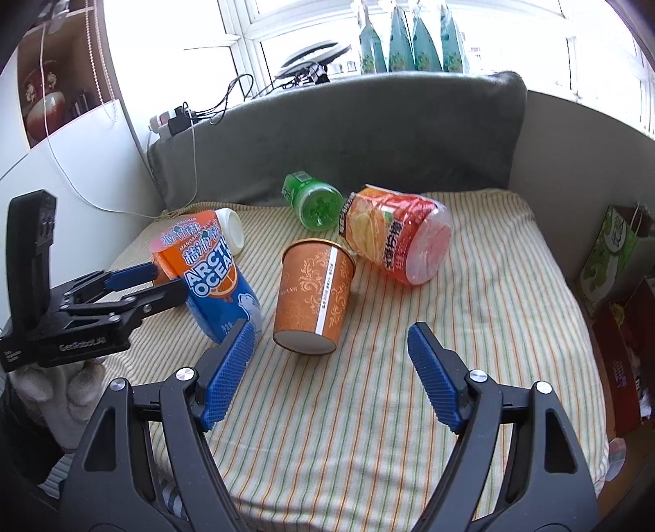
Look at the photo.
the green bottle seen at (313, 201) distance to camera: 32 cm
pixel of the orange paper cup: (313, 295)
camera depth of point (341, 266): 22 cm
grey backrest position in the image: (369, 135)
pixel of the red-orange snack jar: (397, 237)
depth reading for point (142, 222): 57 cm
